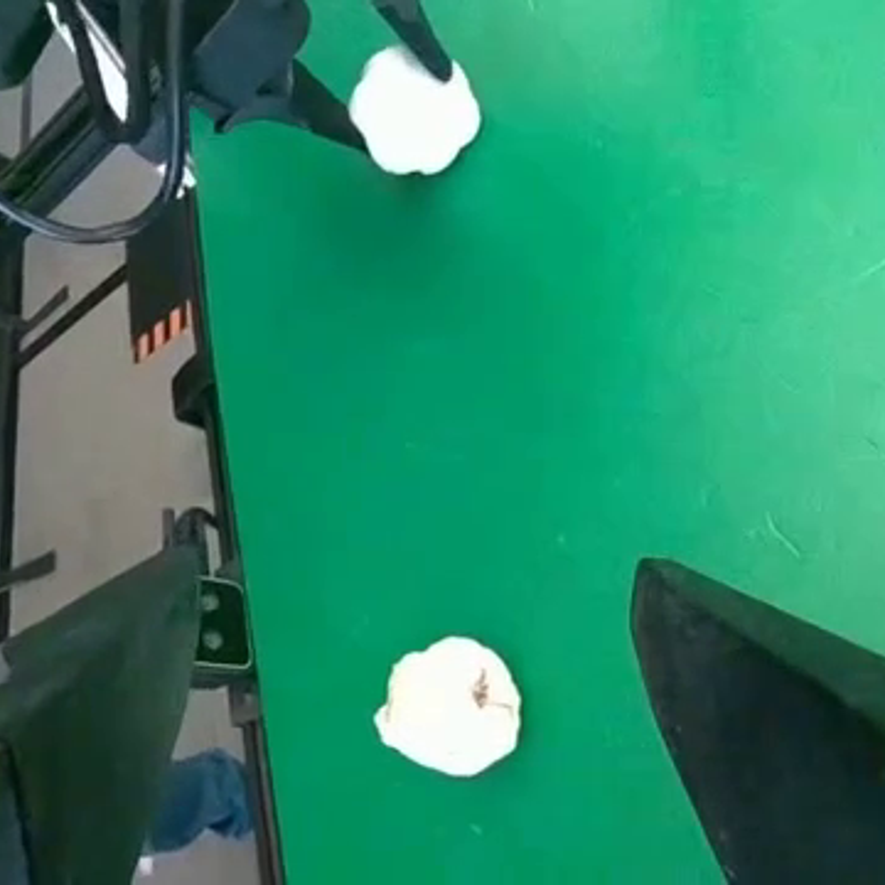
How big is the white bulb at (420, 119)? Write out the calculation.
Actual size: about 5.9 cm
Endpoints: (383, 49), (445, 166)
Apparent size = sqrt((445 - 383)^2 + (166 - 49)^2) = 132 px
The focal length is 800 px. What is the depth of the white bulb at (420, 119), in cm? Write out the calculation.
Depth = focal length * actual size / apparent size = 800 * 5.9 / 132 = 35.8 cm
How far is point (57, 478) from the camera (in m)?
2.197
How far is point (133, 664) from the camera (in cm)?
7.9
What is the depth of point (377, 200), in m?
0.411
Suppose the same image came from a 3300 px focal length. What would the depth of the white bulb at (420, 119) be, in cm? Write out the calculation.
Depth = focal length * actual size / apparent size = 3300 * 5.9 / 132 = 147.5 cm
